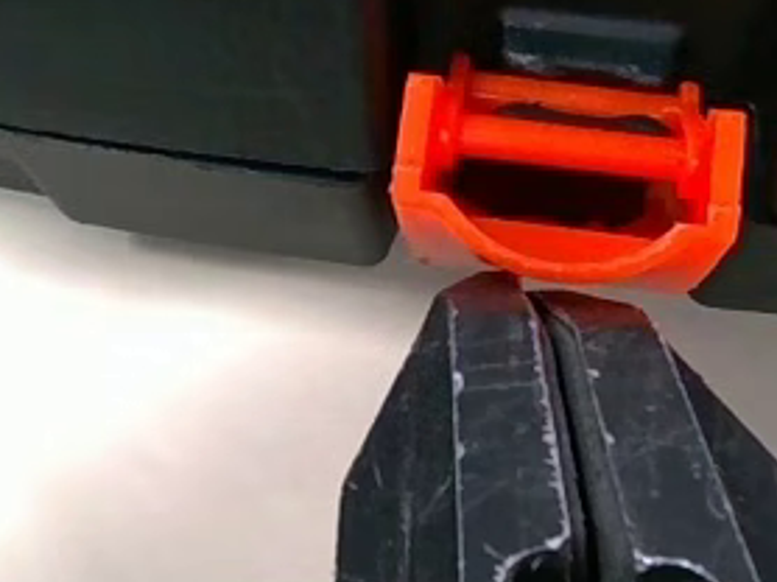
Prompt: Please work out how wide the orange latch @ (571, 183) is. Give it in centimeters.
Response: 1.4 centimeters.

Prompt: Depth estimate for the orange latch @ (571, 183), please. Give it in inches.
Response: 3.2 inches.

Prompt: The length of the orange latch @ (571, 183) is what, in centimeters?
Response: 2.4 centimeters.

